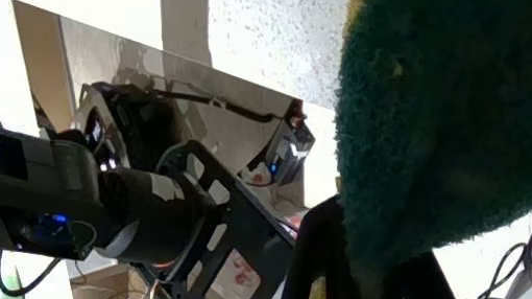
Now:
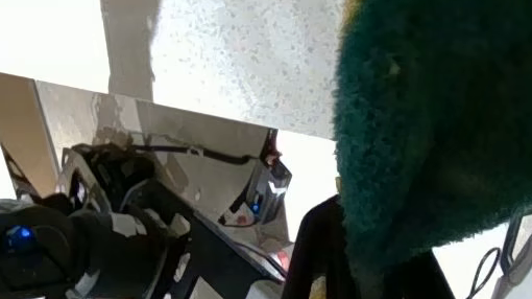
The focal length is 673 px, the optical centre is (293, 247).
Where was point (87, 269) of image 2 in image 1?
[121, 230]
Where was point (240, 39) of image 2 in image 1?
[320, 16]
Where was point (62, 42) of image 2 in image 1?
out of view
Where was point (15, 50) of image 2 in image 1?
out of view
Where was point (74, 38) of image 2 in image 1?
out of view
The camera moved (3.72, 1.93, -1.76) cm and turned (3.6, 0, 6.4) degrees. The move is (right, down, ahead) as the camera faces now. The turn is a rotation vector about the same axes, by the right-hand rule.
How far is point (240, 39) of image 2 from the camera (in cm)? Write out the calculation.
In image 1: (320, 16)
Lens distortion: small
With the camera's turn undone = (320, 16) rotated by (-3.6, 0, -6.4) degrees = (296, 61)
Parallax in x = 296 - 240 = 56 px
Pixels from centre = 296 - 293 = 3 px
Depth = (focal length * move right - pixels from centre * move ahead) / parallax = (673 * 3.72 - 3 * (-1.76)) / 56 = (2503.56 - (-5.28)) / 56 = 2508.84 / 56 = 44.8 cm
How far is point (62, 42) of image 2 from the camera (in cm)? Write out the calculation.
In image 1: out of view, so can't triangulate
Depth by eye: about 68.1 cm
